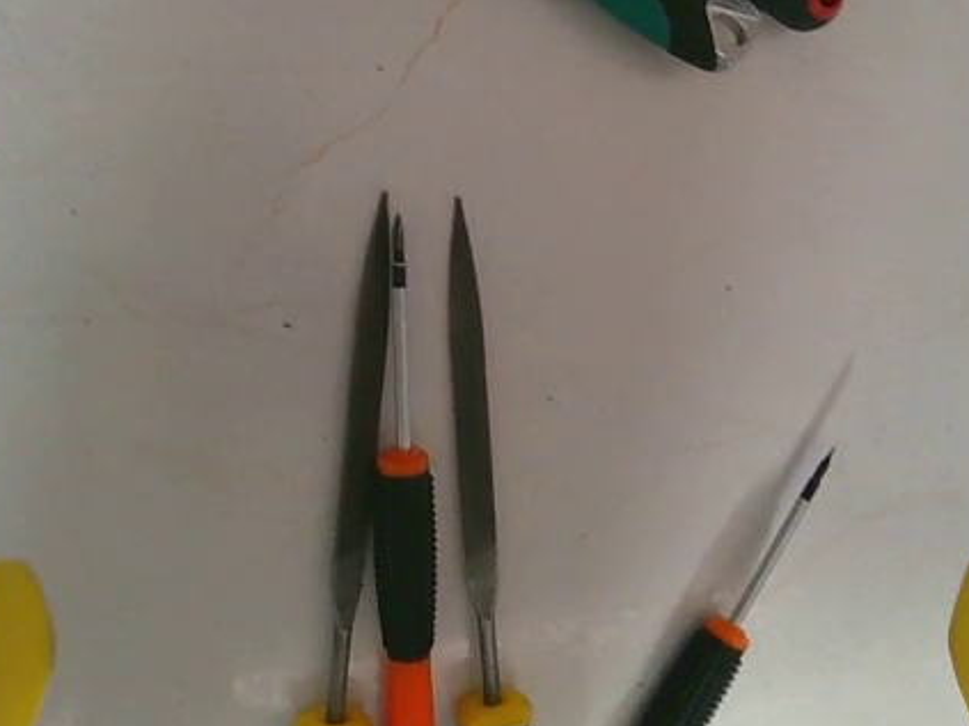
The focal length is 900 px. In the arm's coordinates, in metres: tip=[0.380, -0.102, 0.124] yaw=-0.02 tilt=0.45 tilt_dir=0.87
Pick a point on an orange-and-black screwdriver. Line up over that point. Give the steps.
Orange-and-black screwdriver: pixel (404, 534)
Going straight down, the gripper lands at: (358, 390)
Error right in the image ≈ 0.008 m
Error up in the image ≈ -0.030 m
Image right, in the arm's axes = (cos(yaw), sin(yaw)) = (cos(-0.02), sin(-0.02)) = (1.000, -0.020)
Image up, in the arm's axes = (-sin(yaw), cos(yaw)) = (0.020, 1.000)
Move = error right · image right + error up · image up = 0.008 · (1.000, -0.020) + (-0.030) · (0.020, 1.000) = (0.007, -0.030) m
New position = tip + move = (0.380, -0.102) + (0.007, -0.030) = (0.387, -0.132) m
Distance to move = √(0.007² + (-0.030)²) = 0.031 m
Lined up to begin with (within 0.02 m)? 0.031 ≥ 0.02, so no
